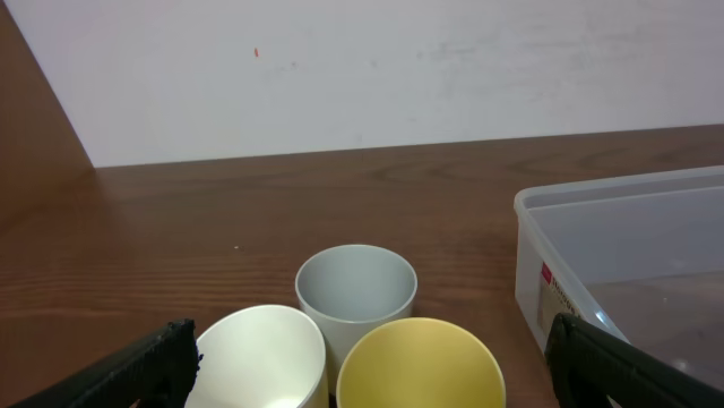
[INFO] camera-to-container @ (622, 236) distance (centimeters): 29.6
[INFO] camera-to-white cup @ (263, 372) distance (centimeters): 23.1
[INFO] camera-to-round yellow cup @ (419, 364) distance (centimeters): 20.7
[INFO] lateral correction for the white cup @ (263, 372): left
[INFO] finger alignment to the round yellow cup @ (419, 364) (centimeters): 3.1 to the right; 10.0 down
